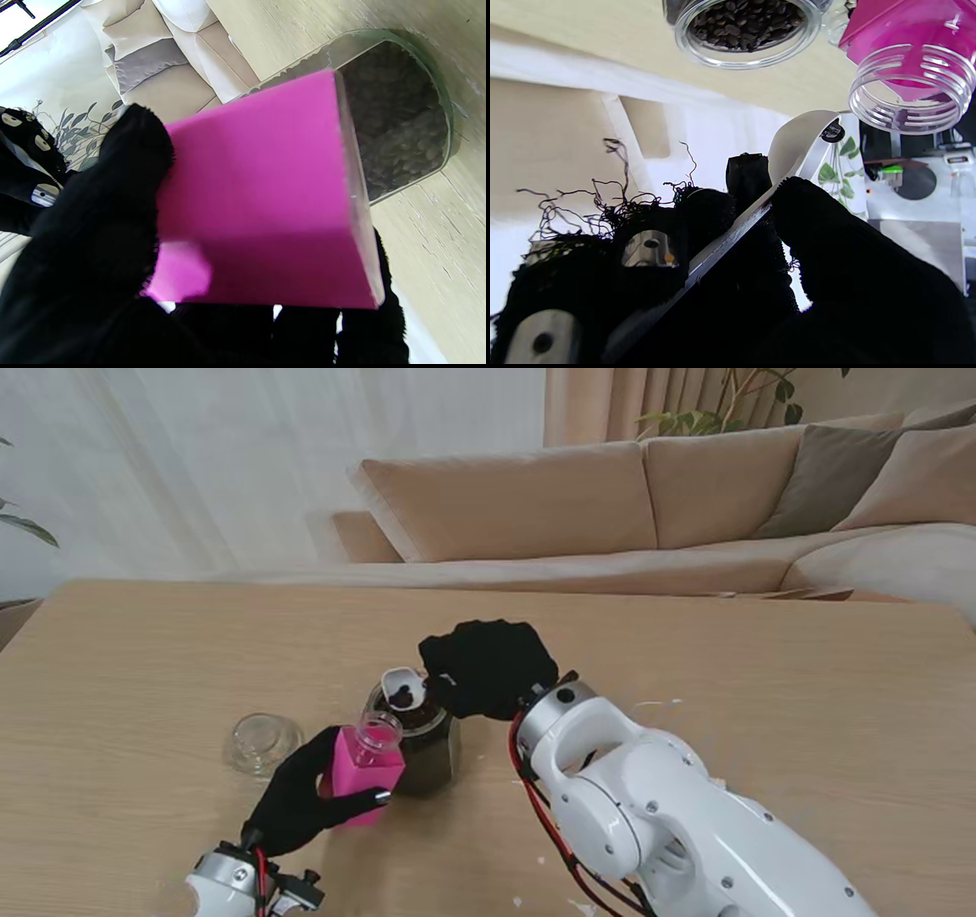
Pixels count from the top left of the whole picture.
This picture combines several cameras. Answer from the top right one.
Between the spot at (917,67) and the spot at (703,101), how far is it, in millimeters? 549 millimeters.
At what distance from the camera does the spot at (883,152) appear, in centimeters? 260.8 centimeters.
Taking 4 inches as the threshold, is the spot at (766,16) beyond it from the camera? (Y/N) Y.
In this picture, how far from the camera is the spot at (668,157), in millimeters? 536 millimeters.
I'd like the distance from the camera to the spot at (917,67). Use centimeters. 12.2 centimeters.
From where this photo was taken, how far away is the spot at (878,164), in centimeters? 261.6 centimeters.
